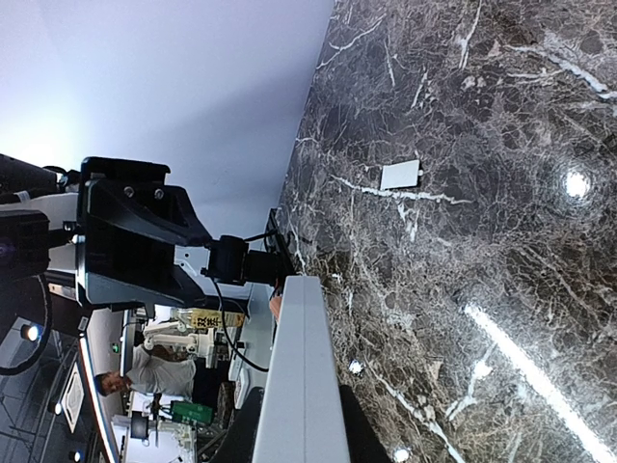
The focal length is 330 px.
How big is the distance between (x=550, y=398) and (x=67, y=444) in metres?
5.759

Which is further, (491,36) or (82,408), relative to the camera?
(82,408)

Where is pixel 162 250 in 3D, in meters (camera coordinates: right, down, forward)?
(-0.092, 0.012, 0.209)

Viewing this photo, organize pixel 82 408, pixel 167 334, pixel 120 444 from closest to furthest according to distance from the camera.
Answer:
1. pixel 167 334
2. pixel 120 444
3. pixel 82 408

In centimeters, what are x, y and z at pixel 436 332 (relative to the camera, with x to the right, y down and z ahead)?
(10.3, 7.5, 22.6)

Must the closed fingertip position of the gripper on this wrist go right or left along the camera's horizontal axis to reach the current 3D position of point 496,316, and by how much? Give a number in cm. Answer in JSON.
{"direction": "right", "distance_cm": 12.2}

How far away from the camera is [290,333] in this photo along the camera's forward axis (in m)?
0.111

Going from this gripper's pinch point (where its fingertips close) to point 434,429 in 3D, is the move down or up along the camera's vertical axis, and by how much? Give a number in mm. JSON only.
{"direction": "down", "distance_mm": 94}

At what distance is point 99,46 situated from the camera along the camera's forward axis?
0.554m

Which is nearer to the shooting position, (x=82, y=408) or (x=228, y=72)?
(x=228, y=72)

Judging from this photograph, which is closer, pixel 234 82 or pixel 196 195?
pixel 234 82

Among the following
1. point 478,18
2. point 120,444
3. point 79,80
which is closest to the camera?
point 478,18

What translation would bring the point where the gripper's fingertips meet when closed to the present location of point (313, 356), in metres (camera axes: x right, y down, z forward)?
(0.004, -0.015, 0.001)

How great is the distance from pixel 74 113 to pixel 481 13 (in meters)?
0.776

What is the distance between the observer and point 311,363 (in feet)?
0.295

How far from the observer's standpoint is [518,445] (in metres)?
0.133

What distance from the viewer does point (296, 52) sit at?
650mm

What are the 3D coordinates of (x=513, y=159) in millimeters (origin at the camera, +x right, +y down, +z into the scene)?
(137, -47, 178)

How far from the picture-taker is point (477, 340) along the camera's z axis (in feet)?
0.611

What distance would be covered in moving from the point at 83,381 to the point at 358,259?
613.6cm

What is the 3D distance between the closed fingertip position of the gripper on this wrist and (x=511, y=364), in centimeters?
14.2

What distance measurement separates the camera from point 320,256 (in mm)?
467

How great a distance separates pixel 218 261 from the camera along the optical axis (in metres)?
0.567

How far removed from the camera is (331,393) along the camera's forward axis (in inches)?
2.97

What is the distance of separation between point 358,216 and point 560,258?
0.251 m

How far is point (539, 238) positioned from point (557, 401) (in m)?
0.092

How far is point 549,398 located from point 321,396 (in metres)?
0.146
